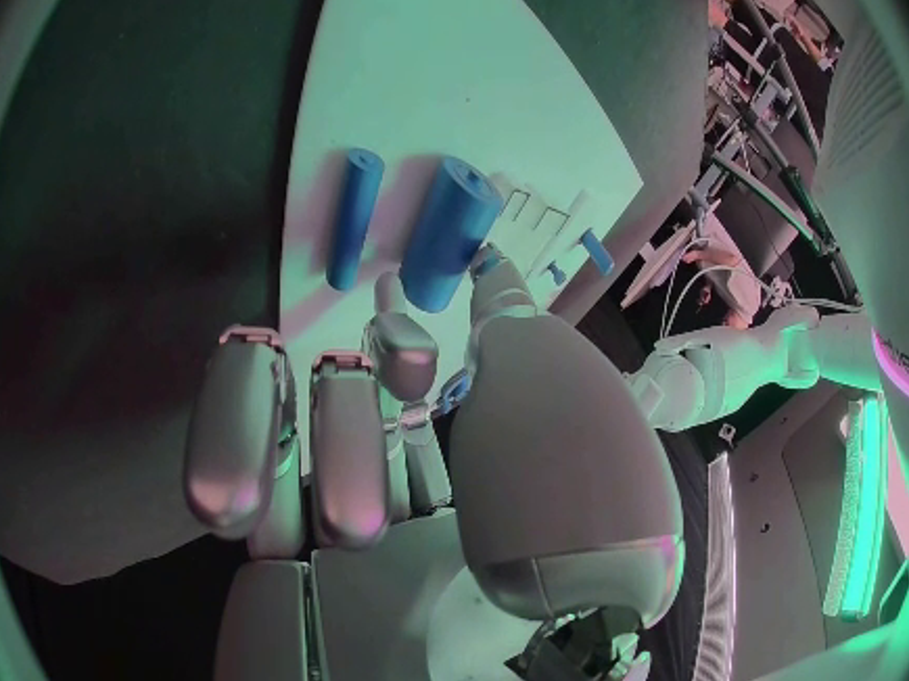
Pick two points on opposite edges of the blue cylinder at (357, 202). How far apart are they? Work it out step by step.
Physical size ≈ 4.8 cm
Edges: (339, 289), (368, 150)
Size in pixels = sqrt((368 - 339)^2 + (289 - 150)^2) = 142 px
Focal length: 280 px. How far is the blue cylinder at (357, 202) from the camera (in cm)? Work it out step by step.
Distance from the camera = focal length * physical size / size in pixels = 280 * 4.8 / 142 = 9.5 cm
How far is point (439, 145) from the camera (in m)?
0.110
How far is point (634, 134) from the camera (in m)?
0.198
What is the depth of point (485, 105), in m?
0.107
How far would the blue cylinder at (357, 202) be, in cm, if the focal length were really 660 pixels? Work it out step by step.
Distance from the camera = focal length * physical size / size in pixels = 660 * 4.8 / 142 = 22.3 cm
